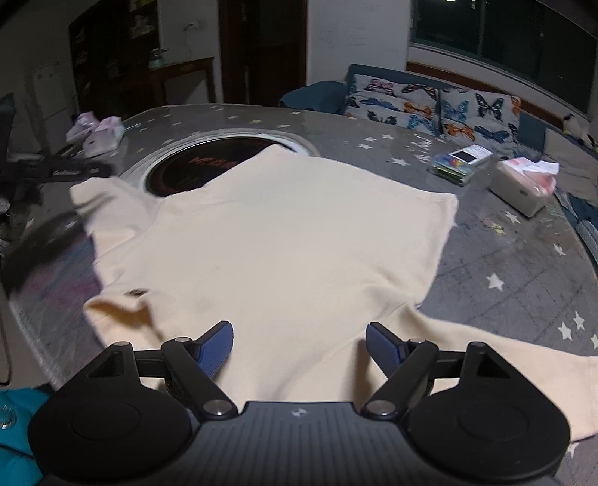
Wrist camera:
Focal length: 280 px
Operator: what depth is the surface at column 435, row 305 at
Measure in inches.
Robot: approx. 7.9 inches
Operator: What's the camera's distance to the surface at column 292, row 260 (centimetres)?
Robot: approx. 22.8 centimetres
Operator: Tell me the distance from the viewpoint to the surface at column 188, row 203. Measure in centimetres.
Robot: approx. 28.5 centimetres
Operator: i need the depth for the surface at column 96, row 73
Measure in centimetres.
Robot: approx. 237.8 centimetres
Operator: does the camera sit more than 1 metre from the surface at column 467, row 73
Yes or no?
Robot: yes
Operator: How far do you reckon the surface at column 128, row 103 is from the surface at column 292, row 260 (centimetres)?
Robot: approx. 338.7 centimetres
